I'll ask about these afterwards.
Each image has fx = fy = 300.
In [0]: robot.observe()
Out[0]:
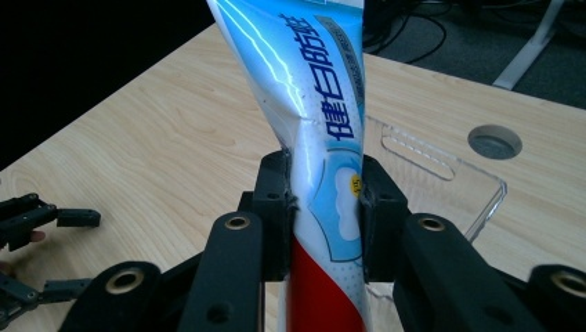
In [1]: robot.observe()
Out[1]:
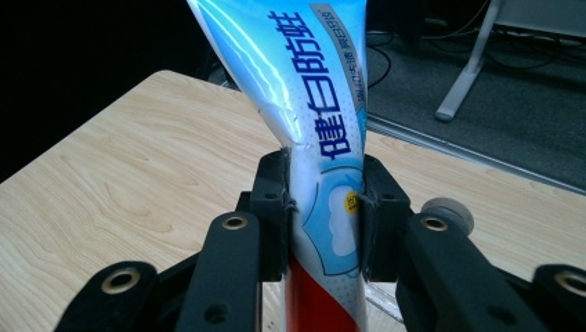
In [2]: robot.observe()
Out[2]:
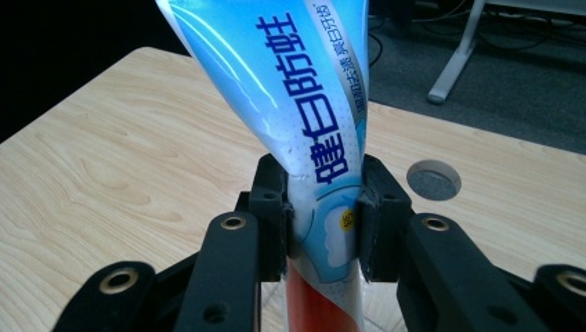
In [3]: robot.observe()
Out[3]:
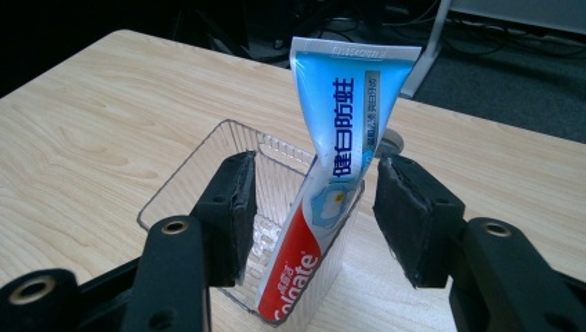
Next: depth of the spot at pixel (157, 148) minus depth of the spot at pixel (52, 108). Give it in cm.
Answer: -6.8 centimetres.
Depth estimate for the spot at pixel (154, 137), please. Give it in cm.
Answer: 37.6 centimetres.
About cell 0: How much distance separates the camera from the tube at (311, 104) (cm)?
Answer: 8.6 centimetres.
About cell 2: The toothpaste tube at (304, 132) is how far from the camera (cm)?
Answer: 8.1 centimetres.
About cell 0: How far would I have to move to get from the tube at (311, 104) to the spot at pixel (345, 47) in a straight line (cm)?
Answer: 2.4 centimetres.
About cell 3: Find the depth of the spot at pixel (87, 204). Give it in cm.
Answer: 32.0 centimetres.
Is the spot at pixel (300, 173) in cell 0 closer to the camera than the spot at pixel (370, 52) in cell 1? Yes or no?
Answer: Yes.
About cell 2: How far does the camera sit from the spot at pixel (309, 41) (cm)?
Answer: 8.2 centimetres.
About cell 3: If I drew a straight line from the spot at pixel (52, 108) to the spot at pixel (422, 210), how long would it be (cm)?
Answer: 53.2 centimetres.
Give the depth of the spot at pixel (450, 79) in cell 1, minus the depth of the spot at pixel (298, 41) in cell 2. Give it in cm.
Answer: 130.4 centimetres.
